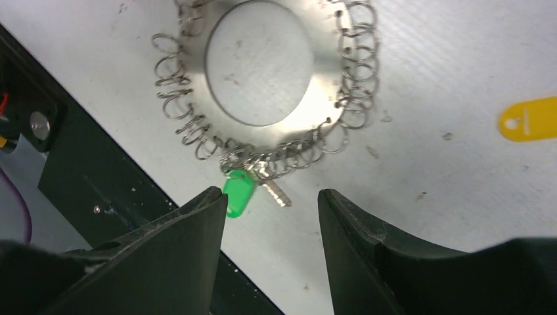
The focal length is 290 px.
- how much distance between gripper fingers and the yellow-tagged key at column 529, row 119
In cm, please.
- 14.6cm
